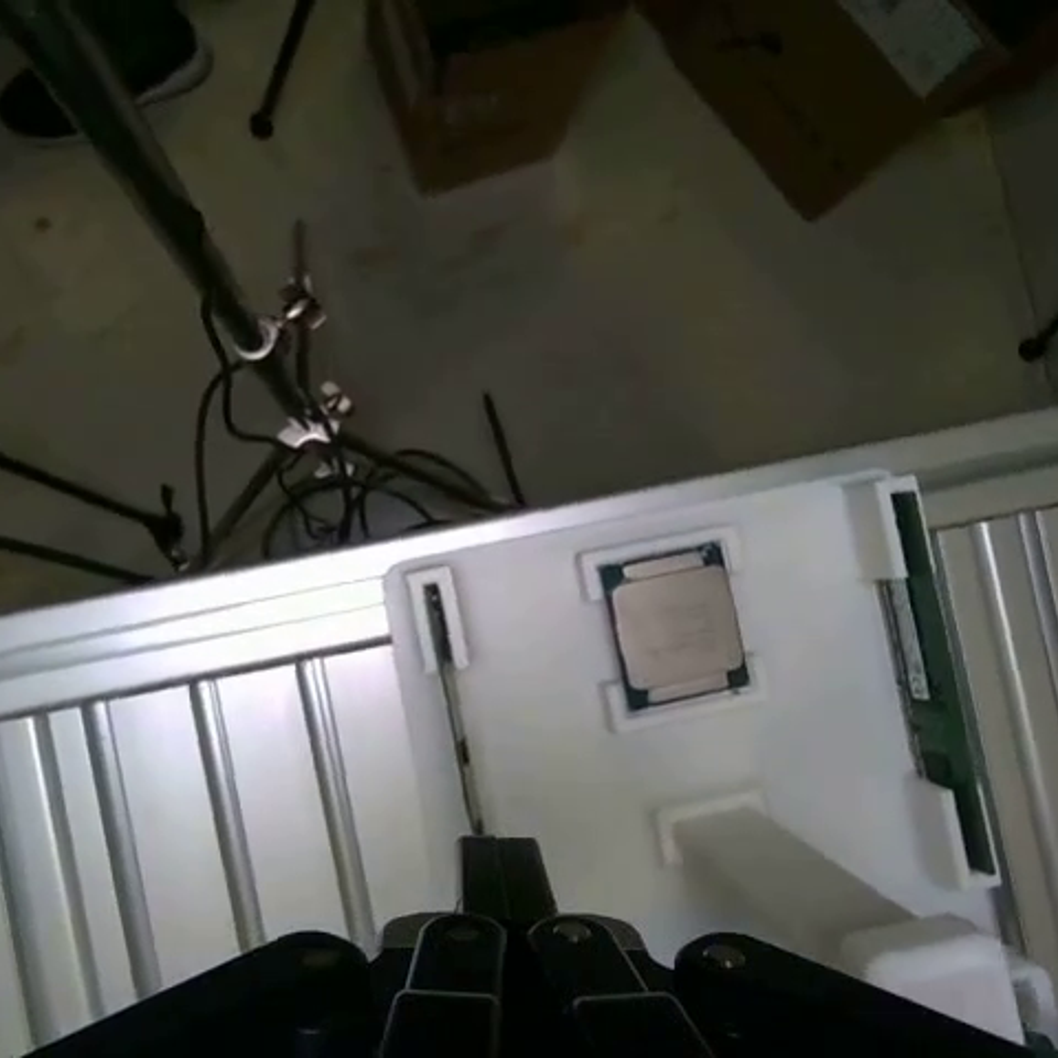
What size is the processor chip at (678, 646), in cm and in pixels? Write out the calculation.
True size ≈ 5.0 cm
Edges: (659, 557), (690, 697)
Apparent size = √((690 - 659)² + (697 - 557)²) = 143 px
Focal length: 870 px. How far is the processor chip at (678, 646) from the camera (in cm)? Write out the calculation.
Distance from the camera = focal length × true size / apparent size = 870 × 5.0 / 143 = 30.4 cm
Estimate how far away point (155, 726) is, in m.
0.314
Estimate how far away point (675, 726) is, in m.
0.312
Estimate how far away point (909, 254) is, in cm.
122.2
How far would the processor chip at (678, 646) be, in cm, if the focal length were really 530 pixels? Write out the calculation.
Distance from the camera = focal length × true size / apparent size = 530 × 5.0 / 143 = 18.5 cm
